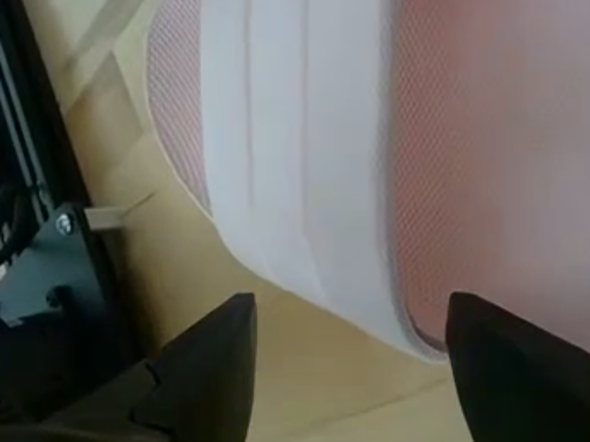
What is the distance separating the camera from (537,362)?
7.3 cm

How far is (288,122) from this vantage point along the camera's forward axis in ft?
0.34

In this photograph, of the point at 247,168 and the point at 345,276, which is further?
the point at 247,168

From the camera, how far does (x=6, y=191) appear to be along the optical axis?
0.27 metres

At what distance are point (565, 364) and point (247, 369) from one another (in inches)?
2.10

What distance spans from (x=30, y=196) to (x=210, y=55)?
187 mm

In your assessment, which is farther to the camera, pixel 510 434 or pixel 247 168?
pixel 247 168

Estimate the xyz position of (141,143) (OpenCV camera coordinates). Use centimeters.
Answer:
(-6.7, -3.4, 23.9)

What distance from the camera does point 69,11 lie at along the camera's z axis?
0.27 metres

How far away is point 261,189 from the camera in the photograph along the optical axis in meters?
0.12

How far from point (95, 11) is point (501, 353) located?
24.6cm

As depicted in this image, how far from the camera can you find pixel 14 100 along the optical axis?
281 mm

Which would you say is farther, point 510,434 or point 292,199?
point 292,199

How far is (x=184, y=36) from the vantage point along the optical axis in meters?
0.16

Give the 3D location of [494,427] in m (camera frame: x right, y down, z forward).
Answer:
(0.028, 0.029, 0.079)

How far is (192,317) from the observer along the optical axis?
0.734ft

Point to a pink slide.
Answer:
[508, 129]

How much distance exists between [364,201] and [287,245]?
2.8 centimetres
